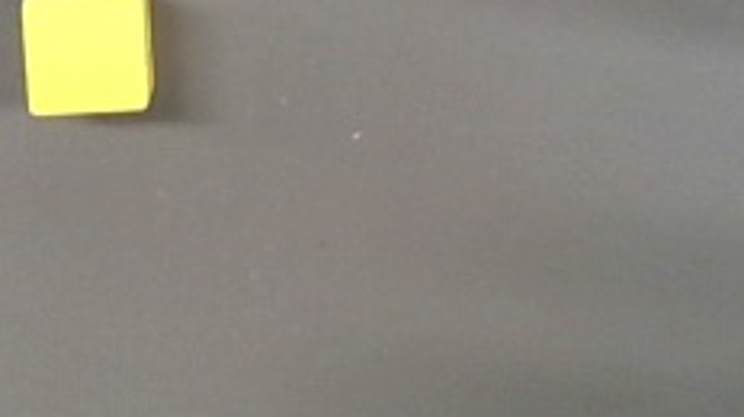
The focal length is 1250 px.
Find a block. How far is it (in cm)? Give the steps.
Pixel: (88, 52)
Edges: (20, 51), (155, 51)
Size in the image = 155 − 20 = 135 px
Actual size ≈ 5.5 cm
Depth = focal length × actual size / size in the image = 1250 × 5.5 / 135 = 50.9 cm
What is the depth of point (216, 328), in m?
0.569
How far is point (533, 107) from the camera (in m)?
0.552
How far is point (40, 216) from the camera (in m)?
0.565
